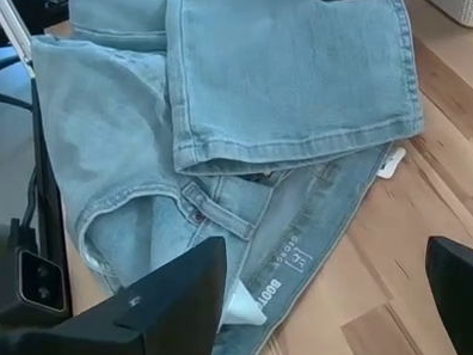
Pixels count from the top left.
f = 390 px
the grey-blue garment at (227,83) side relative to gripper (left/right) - Left
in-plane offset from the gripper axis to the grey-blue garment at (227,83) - 6.3 cm to the left / 2.6 cm up
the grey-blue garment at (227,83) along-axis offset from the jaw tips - 20.8 cm
